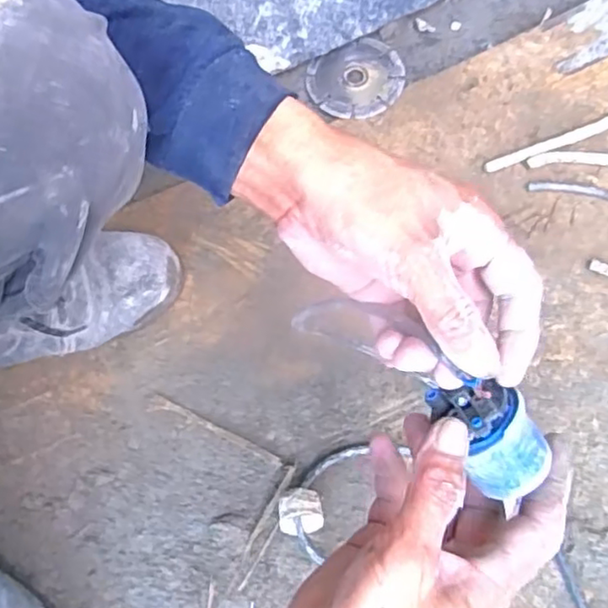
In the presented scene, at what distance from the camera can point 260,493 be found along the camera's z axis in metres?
0.57

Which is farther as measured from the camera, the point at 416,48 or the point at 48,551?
the point at 416,48

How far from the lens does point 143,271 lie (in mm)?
580

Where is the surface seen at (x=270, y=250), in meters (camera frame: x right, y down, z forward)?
(-0.035, -0.056, 0.654)

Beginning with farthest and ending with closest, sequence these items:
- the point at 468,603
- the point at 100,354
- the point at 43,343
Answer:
the point at 100,354 → the point at 43,343 → the point at 468,603

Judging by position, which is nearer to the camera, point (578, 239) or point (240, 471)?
point (240, 471)

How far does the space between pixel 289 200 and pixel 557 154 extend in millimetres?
465

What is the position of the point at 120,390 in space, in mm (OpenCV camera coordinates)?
(-178, 83, 613)

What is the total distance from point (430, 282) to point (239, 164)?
107 millimetres

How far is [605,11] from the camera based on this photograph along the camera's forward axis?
0.71m

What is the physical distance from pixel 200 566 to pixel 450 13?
25.95 inches

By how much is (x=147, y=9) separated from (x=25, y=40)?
0.11m

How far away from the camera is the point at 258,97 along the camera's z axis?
11.62 inches

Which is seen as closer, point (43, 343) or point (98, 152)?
point (98, 152)

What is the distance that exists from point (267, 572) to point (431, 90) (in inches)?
20.65

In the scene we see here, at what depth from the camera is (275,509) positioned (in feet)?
1.84

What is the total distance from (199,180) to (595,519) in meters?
0.44

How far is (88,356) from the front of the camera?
62.0 centimetres

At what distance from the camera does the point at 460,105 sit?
702mm

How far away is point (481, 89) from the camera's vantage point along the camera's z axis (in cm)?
70.6

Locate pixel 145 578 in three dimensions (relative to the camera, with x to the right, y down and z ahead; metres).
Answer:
(-0.138, 0.238, 0.556)

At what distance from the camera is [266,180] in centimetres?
30.5

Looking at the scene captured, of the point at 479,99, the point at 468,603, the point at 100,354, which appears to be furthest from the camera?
the point at 479,99
